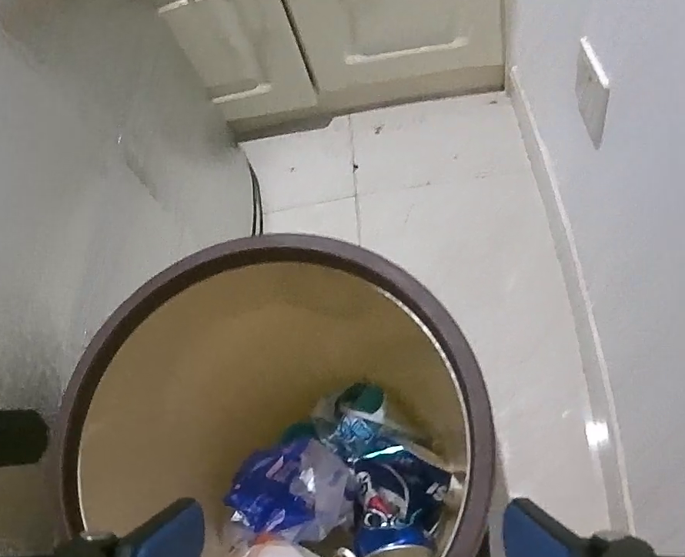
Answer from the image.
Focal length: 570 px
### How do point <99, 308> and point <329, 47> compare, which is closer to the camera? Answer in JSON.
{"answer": "point <99, 308>"}

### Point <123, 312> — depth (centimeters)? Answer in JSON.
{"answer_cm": 32.5}

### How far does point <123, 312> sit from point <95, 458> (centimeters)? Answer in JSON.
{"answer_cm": 9.0}

